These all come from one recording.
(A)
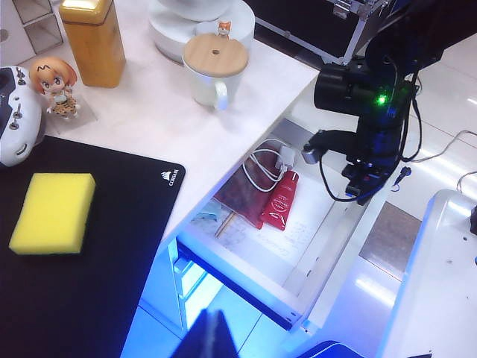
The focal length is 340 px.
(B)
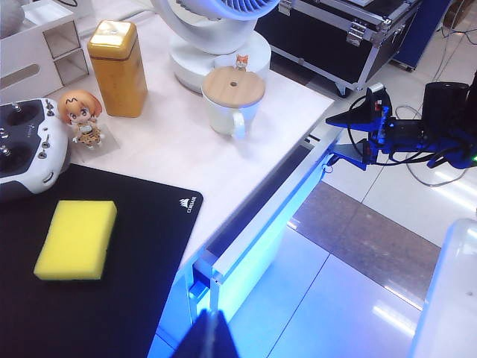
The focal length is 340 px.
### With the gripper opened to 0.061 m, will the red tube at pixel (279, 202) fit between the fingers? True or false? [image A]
true

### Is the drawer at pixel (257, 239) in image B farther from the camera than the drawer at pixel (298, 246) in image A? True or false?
false

